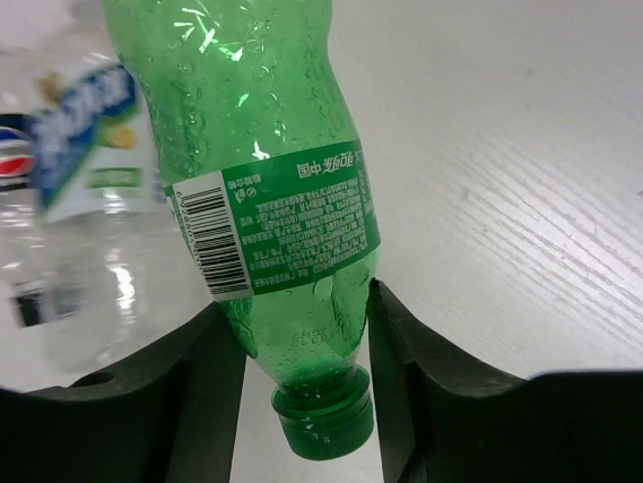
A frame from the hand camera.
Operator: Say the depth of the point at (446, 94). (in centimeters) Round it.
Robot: 22 cm.
